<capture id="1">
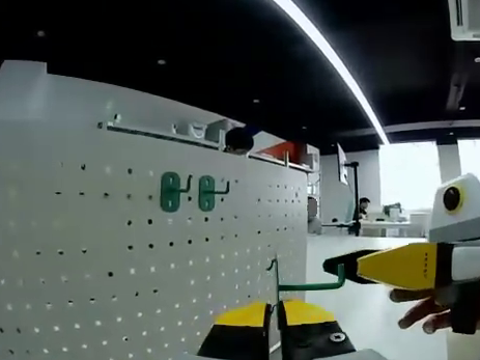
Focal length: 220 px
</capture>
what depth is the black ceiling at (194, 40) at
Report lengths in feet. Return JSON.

{"estimate_ft": 6.7}

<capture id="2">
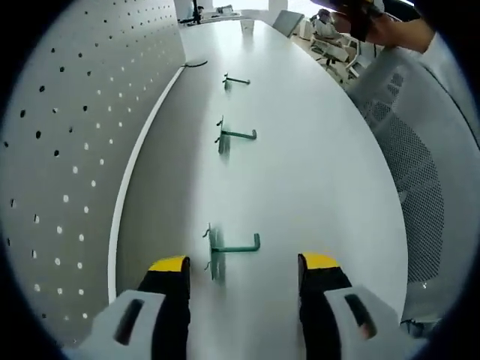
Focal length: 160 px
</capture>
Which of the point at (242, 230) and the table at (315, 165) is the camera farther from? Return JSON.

{"estimate": "table at (315, 165)"}

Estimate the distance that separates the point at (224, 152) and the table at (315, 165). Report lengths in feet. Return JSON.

{"estimate_ft": 0.3}

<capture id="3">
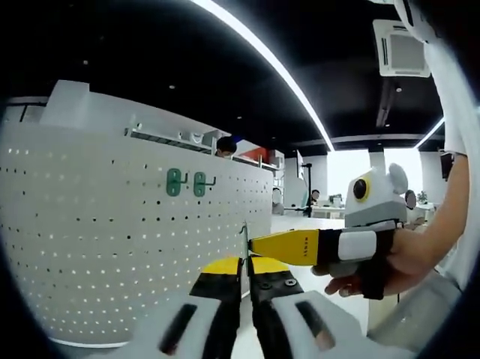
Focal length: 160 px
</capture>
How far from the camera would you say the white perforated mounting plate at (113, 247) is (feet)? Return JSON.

{"estimate_ft": 0.5}

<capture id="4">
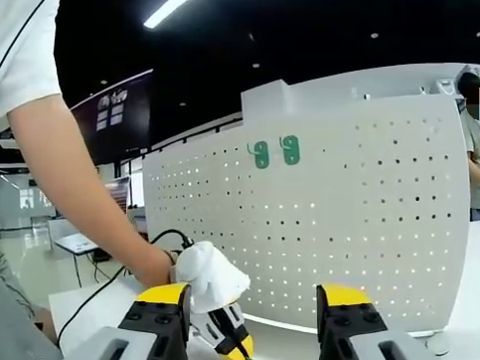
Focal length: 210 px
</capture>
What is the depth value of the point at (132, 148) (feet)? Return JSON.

{"estimate_ft": 2.3}

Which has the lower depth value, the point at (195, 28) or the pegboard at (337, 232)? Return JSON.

{"estimate": "pegboard at (337, 232)"}

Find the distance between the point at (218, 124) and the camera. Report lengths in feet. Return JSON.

{"estimate_ft": 12.9}

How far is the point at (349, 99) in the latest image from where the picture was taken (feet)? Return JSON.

{"estimate_ft": 7.7}

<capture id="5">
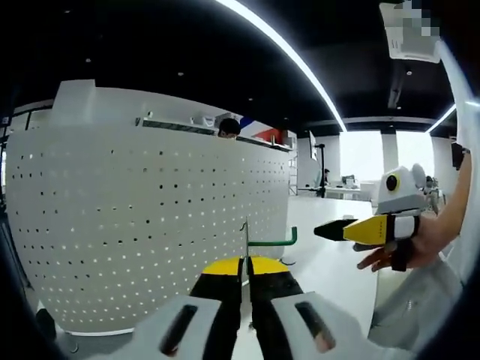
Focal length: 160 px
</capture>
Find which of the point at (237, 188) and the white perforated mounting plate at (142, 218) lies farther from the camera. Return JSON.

{"estimate": "point at (237, 188)"}

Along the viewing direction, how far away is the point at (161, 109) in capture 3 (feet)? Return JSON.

{"estimate_ft": 8.0}

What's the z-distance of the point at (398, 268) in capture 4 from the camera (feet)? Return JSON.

{"estimate_ft": 0.7}

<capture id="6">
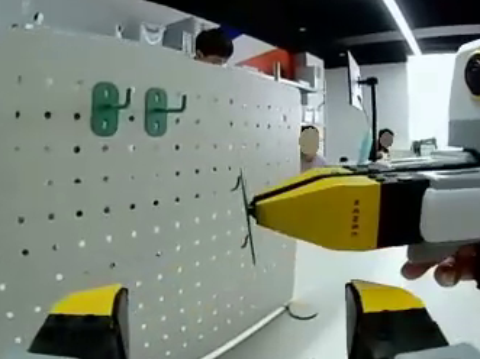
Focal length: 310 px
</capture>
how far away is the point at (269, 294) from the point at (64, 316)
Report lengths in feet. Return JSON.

{"estimate_ft": 1.4}

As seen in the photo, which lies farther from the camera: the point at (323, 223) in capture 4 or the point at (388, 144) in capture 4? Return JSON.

{"estimate": "point at (323, 223) in capture 4"}

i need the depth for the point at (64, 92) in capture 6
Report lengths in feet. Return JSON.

{"estimate_ft": 0.7}

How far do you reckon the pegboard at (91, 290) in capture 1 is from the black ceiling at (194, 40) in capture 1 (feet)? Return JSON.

{"estimate_ft": 8.3}

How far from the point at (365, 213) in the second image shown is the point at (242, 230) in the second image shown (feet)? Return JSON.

{"estimate_ft": 0.4}

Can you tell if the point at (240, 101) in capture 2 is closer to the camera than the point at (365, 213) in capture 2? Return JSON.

{"estimate": false}

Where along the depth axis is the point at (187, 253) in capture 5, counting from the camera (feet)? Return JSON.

{"estimate_ft": 0.8}

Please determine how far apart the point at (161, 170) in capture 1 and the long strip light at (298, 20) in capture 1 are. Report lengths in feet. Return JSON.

{"estimate_ft": 6.5}

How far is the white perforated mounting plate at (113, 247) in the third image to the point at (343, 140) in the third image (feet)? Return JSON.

{"estimate_ft": 17.7}

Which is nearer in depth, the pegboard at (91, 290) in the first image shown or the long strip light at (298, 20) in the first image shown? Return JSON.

{"estimate": "pegboard"}

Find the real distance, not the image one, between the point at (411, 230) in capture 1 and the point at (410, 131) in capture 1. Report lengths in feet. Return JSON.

{"estimate_ft": 8.9}

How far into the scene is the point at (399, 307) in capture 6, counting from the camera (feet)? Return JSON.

{"estimate_ft": 0.3}

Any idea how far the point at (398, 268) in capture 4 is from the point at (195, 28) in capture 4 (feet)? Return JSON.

{"estimate_ft": 8.7}

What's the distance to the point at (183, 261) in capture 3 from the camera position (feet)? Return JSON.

{"estimate_ft": 0.8}

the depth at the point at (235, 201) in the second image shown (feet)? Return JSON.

{"estimate_ft": 0.5}

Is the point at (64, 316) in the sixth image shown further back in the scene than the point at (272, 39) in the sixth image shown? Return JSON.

{"estimate": false}

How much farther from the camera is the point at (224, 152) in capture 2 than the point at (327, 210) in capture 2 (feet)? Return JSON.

{"estimate_ft": 0.1}

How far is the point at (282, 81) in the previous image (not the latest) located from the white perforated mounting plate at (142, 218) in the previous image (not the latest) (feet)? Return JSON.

{"estimate_ft": 10.5}

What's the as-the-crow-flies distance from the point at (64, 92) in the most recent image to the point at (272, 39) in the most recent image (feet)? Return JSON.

{"estimate_ft": 15.1}

